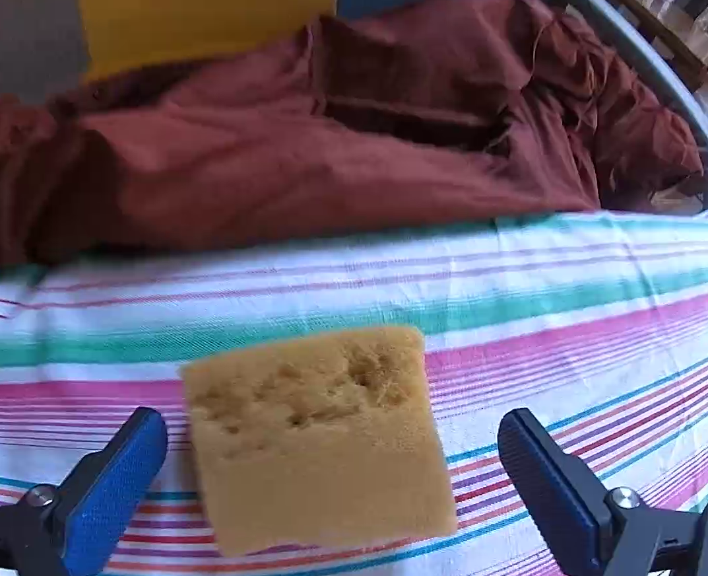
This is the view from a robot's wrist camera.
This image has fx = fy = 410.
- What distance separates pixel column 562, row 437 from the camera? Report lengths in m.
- 0.142 metres
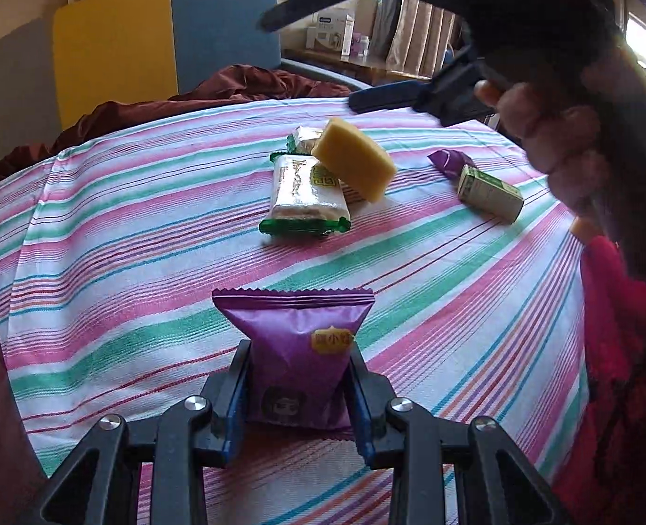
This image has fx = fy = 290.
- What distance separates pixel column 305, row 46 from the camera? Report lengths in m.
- 1.114 metres
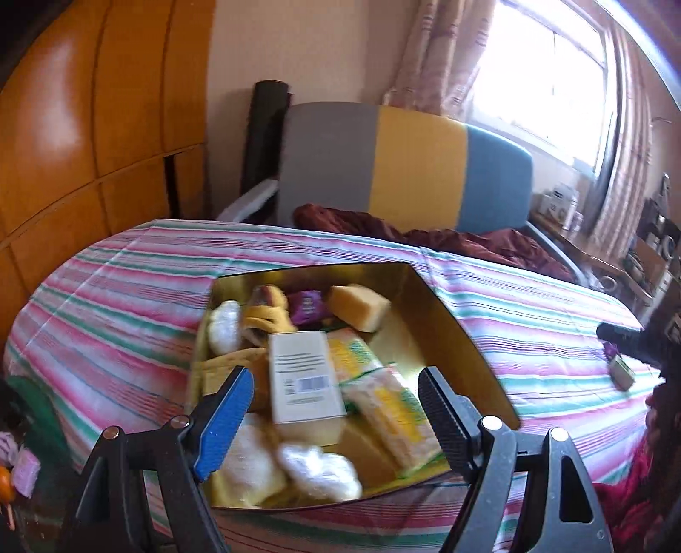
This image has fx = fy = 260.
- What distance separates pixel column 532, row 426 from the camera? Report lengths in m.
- 0.212 metres
